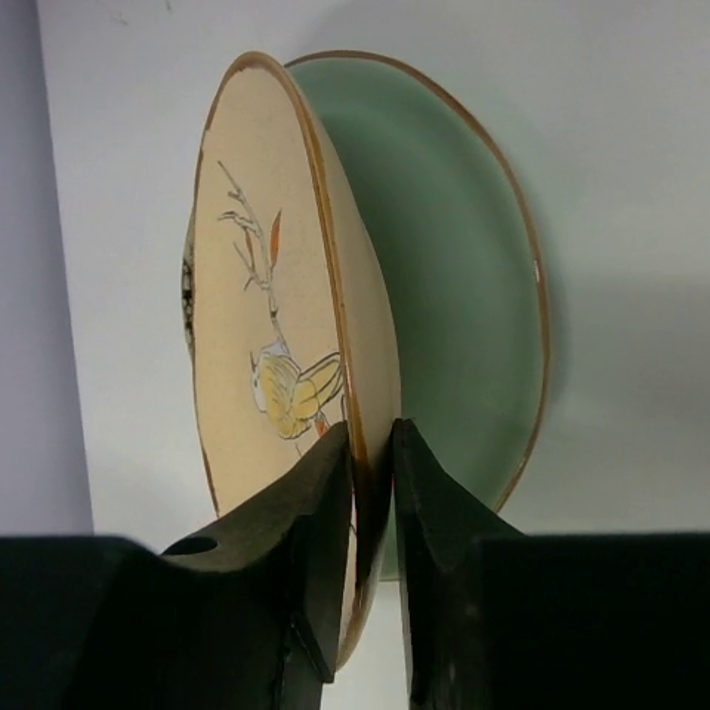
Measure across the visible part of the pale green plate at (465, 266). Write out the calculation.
Actual size ≈ 15.3 cm
Edge pixels: (381, 55), (520, 475)
Size in pixels = √((520 − 381)² + (475 − 55)²) = 442 px
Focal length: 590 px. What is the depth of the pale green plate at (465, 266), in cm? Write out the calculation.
Distance from the camera = focal length × actual size / size in pixels = 590 × 15.3 / 442 = 20.4 cm
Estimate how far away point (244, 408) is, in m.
0.24
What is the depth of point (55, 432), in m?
0.47
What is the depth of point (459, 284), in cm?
18.9
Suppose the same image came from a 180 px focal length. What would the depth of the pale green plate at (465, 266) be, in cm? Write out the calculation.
Distance from the camera = focal length × actual size / size in pixels = 180 × 15.3 / 442 = 6.2 cm
